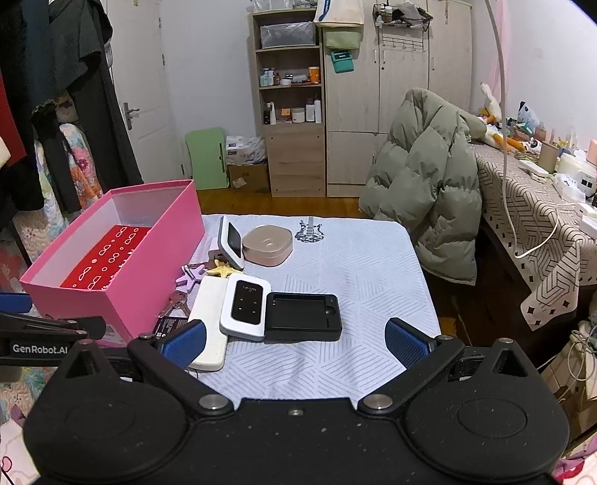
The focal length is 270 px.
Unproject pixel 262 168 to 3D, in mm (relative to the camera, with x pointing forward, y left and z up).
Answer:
(2183, 260, 754)

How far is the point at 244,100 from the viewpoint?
2041 millimetres

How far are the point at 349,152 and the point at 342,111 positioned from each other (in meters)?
0.321

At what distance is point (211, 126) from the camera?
218.0 centimetres

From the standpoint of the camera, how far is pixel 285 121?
1956 mm

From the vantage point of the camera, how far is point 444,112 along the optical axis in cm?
69.6

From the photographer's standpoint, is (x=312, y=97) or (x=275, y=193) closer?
(x=312, y=97)

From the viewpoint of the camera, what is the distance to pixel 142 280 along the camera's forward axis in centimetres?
30.4

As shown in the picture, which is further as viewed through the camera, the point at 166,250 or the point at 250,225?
the point at 250,225

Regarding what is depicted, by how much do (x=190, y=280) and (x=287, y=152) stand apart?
1.825 meters

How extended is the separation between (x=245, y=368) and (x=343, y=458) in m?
0.266

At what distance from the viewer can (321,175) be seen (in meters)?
2.098

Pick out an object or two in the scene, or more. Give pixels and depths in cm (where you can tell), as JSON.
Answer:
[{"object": "white pocket router", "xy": [246, 306], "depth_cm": 33.4}, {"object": "white bar", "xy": [209, 321]}, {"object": "olive puffer jacket", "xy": [425, 194], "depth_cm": 82.7}, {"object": "pink box", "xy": [112, 295], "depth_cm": 24.4}, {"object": "black cradle", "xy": [304, 316], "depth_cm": 32.3}, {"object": "beige case", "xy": [267, 244], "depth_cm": 42.6}]

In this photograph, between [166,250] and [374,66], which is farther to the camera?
[374,66]

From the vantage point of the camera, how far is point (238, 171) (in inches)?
88.48

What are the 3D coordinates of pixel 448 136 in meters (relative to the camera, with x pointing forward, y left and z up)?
(0.715, -0.482, 0.390)

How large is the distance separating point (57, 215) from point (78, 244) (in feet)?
1.765

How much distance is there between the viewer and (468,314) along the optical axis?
3.186ft
